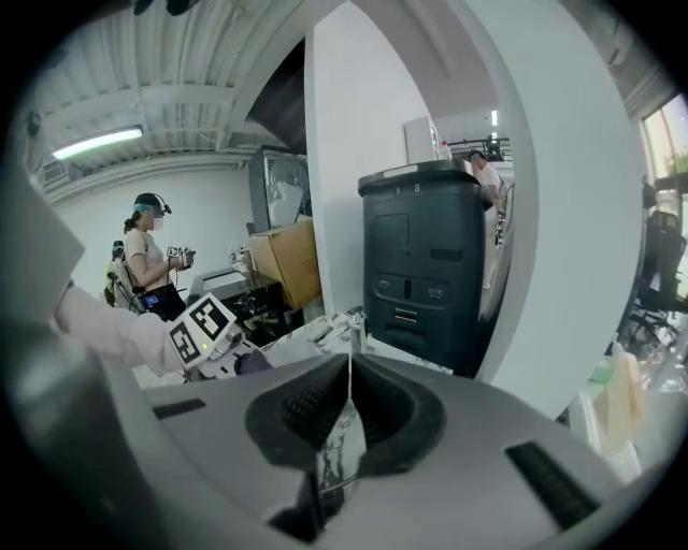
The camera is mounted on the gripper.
Question: How far is it from the white pillar at pixel (355, 150) over to the dark bin at pixel (431, 268)? Answer in cm.
Answer: roughly 83.5 cm

Question: Say which is nearer to the lens: the dark bin at pixel (431, 268) or the white pillar at pixel (355, 150).
Answer: That's the dark bin.

Question: What is the true 3D distance from the cardboard box at pixel (286, 263) to the spot at (208, 317)? Answer in cm.
Answer: Close to 66.4 cm.

Question: What is the depth separation between the spot at (232, 341) and the spot at (355, 177), the farther of the two? Answer in cm.
Answer: It's 68.9 cm deeper.

Question: How far is it from the spot at (470, 297) over to the spot at (483, 322)? Answer in cm.
Answer: ~48.9 cm

